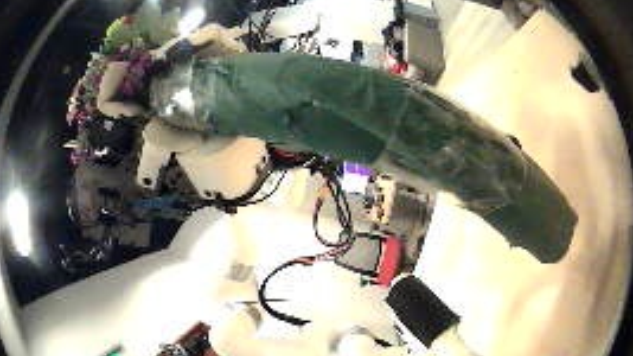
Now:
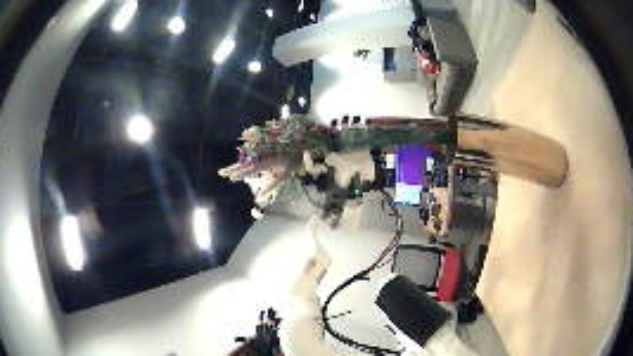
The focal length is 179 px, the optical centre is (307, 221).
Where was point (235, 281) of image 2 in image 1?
[178, 264]
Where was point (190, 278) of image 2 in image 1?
[133, 262]
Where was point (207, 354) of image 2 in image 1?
[153, 343]
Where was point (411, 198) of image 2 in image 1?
[357, 187]
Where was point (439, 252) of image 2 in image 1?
[380, 240]
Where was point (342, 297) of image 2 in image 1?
[287, 280]
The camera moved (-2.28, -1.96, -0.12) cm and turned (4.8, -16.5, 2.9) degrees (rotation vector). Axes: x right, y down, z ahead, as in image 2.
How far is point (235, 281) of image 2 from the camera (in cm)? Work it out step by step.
In image 1: (178, 264)
Lens distortion: too large to triangulate
Depth by eye ≈ 273.4 cm
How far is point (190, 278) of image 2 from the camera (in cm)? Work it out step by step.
In image 1: (133, 262)
Lens distortion: too large to triangulate
Depth by eye ≈ 261.2 cm
